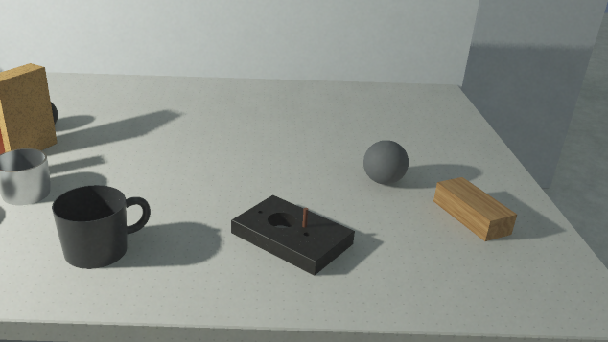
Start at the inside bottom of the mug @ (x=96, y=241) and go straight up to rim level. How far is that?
about 6.5 cm
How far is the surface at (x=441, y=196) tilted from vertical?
about 0°
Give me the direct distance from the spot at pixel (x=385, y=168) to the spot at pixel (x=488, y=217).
about 15.9 cm
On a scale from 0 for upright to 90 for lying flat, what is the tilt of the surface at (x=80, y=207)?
about 3°
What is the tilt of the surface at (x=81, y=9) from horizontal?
about 90°
